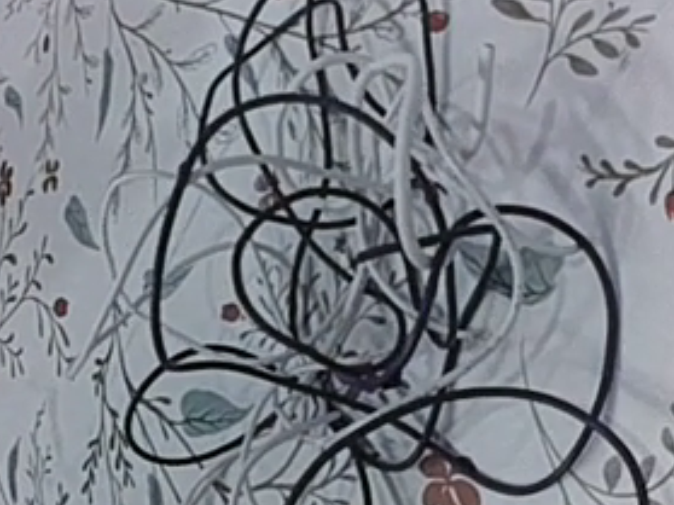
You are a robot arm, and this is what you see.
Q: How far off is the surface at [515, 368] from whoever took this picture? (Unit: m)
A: about 0.166 meters
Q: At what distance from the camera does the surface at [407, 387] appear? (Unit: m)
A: about 0.184 meters
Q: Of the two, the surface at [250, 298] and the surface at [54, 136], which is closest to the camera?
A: the surface at [250, 298]
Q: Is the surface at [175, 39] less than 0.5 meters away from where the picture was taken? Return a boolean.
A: true
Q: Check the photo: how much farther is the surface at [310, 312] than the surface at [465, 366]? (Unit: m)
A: about 0.034 meters
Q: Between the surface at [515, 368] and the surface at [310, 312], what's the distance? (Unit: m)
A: about 0.060 meters
